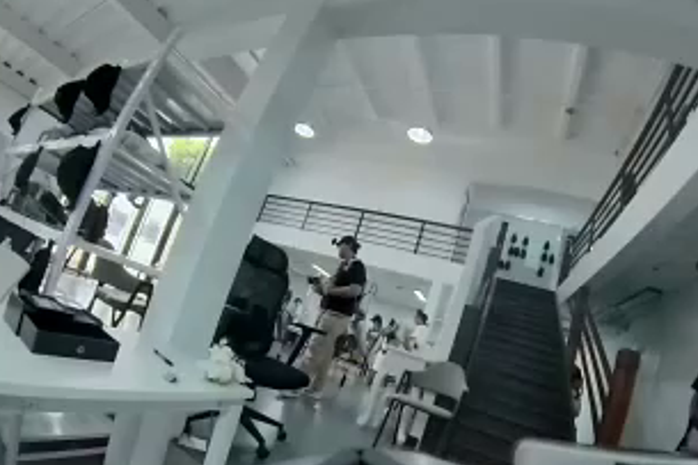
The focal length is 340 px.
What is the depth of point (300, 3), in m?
1.64
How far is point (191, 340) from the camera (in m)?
1.40
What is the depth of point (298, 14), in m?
1.61
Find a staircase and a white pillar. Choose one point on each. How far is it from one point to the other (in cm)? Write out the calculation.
Staircase: pixel (516, 369), depth ≈ 363.5 cm
White pillar: pixel (191, 296), depth ≈ 135.9 cm
Offset across the image ≈ 275.1 cm
Depth offset = 363.5 - 135.9 = 227.6 cm
Straight-line distance = sqrt(offset across the image^2 + depth offset^2) = sqrt(275.1^2 + 227.6^2) = 357.0 cm
